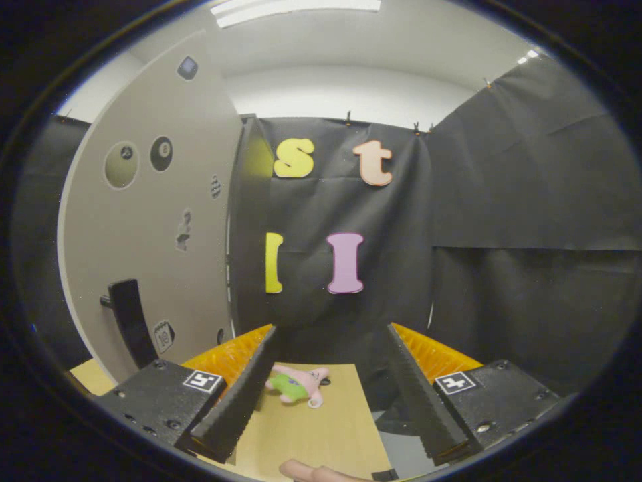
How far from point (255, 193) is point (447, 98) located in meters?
1.485

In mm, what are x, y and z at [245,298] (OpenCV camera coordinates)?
(-192, 164, 502)

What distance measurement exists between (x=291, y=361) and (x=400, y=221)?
949 millimetres

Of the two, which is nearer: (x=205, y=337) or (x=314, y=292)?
(x=205, y=337)

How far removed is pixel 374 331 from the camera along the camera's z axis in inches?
35.56

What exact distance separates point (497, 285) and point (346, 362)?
0.798m

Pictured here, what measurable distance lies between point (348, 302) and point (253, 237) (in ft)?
1.818

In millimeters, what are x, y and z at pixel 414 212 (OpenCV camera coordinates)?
(429, -151, 914)

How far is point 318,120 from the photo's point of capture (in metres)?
0.958

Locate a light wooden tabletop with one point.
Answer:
(324, 428)

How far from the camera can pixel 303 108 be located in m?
0.989

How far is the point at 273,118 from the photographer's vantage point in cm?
96.4

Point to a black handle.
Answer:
(128, 320)

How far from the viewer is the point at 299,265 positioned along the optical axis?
937 mm

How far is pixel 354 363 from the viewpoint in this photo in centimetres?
90.1

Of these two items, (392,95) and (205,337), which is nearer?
(205,337)

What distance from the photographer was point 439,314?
791mm

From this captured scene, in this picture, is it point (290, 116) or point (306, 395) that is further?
point (290, 116)

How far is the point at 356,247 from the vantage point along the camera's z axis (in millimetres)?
923
